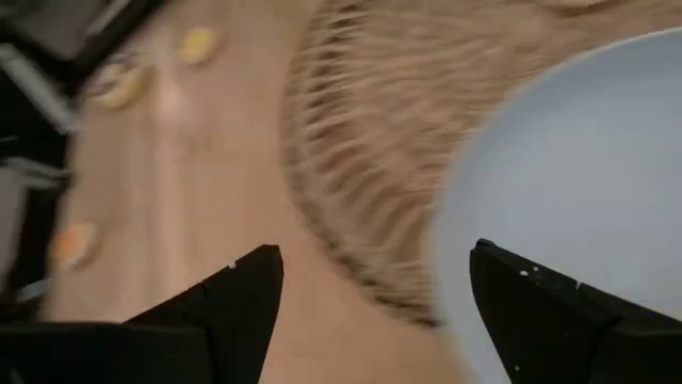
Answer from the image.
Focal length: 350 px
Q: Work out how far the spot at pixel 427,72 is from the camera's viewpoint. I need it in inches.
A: 9.1 inches
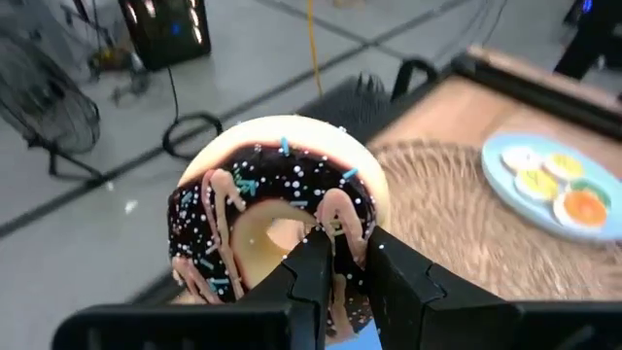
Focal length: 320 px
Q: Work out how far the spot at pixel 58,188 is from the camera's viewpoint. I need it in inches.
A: 55.9 inches
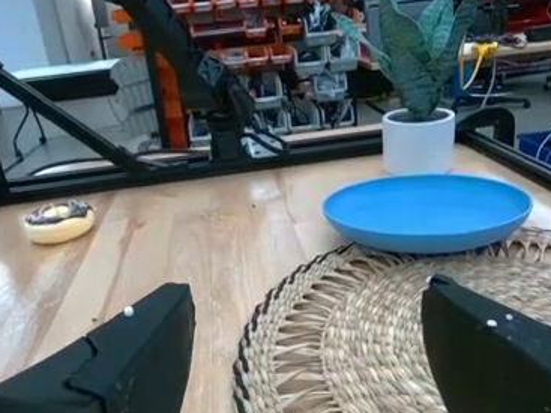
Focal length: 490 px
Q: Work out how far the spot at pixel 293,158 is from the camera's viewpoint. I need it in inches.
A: 30.0 inches
